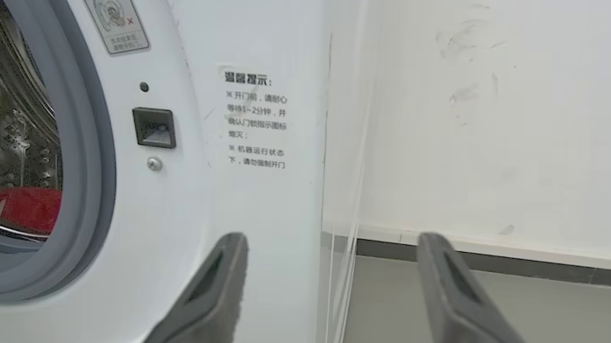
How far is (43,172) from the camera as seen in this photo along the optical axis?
2.143 ft

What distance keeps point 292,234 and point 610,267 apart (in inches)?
33.59

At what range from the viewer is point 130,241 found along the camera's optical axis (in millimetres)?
291

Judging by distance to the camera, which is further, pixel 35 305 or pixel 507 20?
pixel 507 20

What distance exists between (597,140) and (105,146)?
2.620ft

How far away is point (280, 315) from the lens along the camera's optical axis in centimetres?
26.4

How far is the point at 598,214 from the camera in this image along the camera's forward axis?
2.590 ft

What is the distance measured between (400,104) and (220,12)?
65.3 cm

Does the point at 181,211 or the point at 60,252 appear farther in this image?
the point at 60,252

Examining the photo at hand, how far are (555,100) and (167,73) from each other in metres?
0.72

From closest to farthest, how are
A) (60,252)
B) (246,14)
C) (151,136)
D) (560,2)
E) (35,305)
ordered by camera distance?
(246,14), (151,136), (60,252), (35,305), (560,2)

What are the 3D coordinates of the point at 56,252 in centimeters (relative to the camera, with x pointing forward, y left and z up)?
(30.4, 17.5, -5.7)

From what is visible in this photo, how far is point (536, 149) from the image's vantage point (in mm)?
776

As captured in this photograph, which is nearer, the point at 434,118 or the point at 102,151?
the point at 102,151

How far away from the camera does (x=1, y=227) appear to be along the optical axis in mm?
438

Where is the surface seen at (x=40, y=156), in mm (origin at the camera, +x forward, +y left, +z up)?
(665, 397, 22)

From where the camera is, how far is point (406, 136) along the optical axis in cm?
83.1

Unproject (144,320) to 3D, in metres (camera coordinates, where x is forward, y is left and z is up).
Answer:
(0.317, 0.121, -0.112)

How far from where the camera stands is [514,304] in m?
0.79

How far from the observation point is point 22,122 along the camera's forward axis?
26.57 inches

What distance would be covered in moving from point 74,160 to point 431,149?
0.68 metres

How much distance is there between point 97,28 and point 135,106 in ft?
0.14

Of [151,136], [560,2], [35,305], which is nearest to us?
[151,136]
